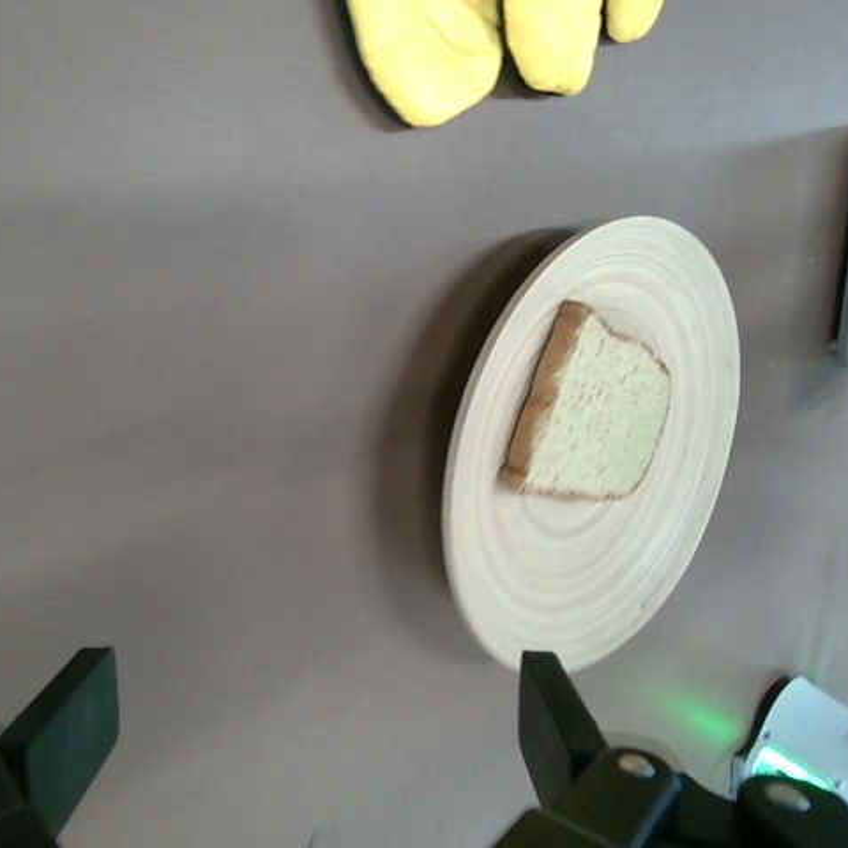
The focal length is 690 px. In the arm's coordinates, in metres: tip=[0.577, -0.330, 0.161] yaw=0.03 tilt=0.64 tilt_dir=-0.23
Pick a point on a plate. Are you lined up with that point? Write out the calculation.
Plate: at (564, 578)
Spot straight below the gripper: (113, 507)
Gap right in the image ≈ 0.293 m
Gap up in the image ≈ -0.117 m
Image right, in the arm's axes = (cos(yaw), sin(yaw)) = (cos(0.03), sin(0.03)) = (1.000, 0.030)
Image up, in the arm's axes = (-sin(yaw), cos(yaw)) = (-0.030, 1.000)
Move = gap right × image right + gap up × image up = 0.293 × (1.000, 0.030) + (-0.117) × (-0.030, 1.000) = (0.297, -0.108) m
New position = tip + move = (0.577, -0.330) + (0.297, -0.108) = (0.874, -0.438) m
Distance to move = √(0.297² + (-0.108)²) = 0.316 m
Lined up (within 0.02 m)? 0.316 ≥ 0.02, so no
